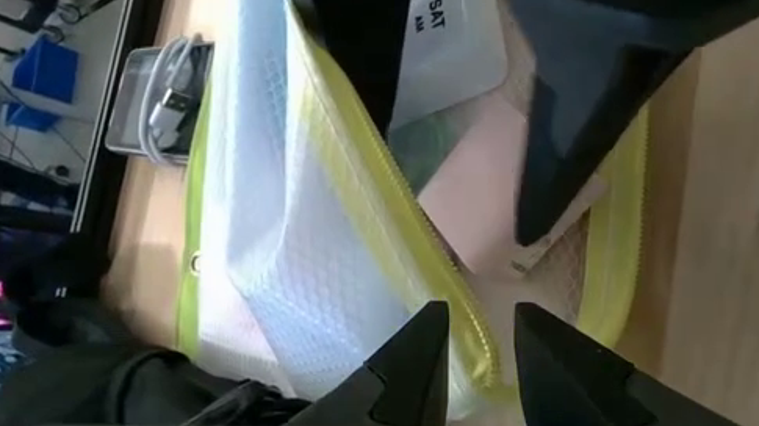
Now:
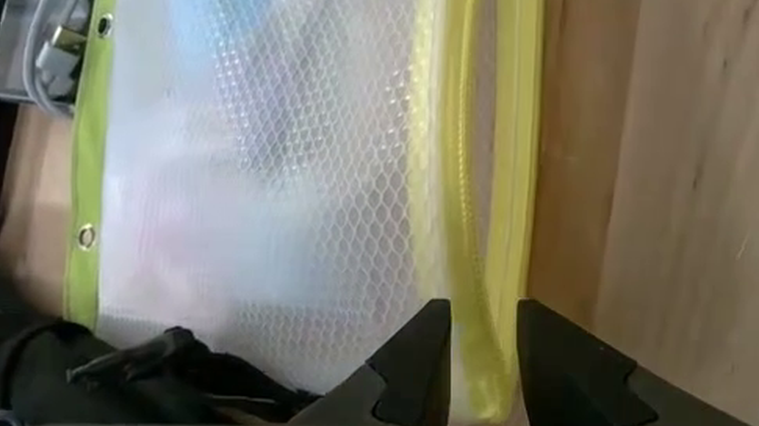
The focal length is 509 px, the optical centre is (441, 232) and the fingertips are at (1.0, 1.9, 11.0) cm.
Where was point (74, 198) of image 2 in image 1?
[187, 229]
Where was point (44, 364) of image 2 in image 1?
[152, 386]
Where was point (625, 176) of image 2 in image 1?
[689, 218]
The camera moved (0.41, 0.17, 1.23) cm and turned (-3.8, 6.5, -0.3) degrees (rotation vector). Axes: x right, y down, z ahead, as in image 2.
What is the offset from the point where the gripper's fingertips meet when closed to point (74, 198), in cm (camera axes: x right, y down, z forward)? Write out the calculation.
Match in image 1: (187, 229)
Lens distortion: too large to triangulate
Estimated depth: about 25.4 cm
Right of the camera: about -18.6 cm
Down from the camera: about -1.8 cm
Offset = (right, down, depth) - fingertips = (-18.6, -1.8, 25.4) - (1.0, 1.9, 11.0) = (-19.6, -3.7, 14.4) cm
Is that point where the fingertips would close? no
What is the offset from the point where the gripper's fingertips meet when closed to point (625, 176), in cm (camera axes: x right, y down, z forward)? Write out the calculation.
Match in image 1: (689, 218)
Lens distortion: small
Corrected for the turn = (689, 218) rotated by (3.8, -6.5, 0.3) degrees = (622, 187)
Shift in y = 187 - 176 = 11 px
Pixels from centre = 187 - 232 = -45 px
Depth = (focal length * move down - pixels from centre * move ahead) / shift = (509 * 0.17 - (-45) * 1.23) / 11 = (86.53 - (-55.35)) / 11 = 141.88 / 11 = 12.9 cm
Right of the camera = (x - centre x) * depth / focal length = (625 - 441) * 12.9 / 509 = 4.7 cm
Down from the camera = (y - centre y) * depth / focal length = (176 - 232) * 12.9 / 509 = -1.4 cm
Offset = (right, down, depth) - fingertips = (4.7, -1.4, 12.9) - (1.0, 1.9, 11.0) = (3.7, -3.3, 1.9) cm
Is that point where the fingertips would close? no
